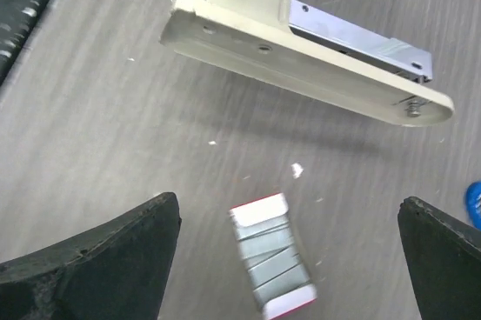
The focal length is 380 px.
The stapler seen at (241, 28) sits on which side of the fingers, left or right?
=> Left.
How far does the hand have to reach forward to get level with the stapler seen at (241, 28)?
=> 4.5 centimetres more.
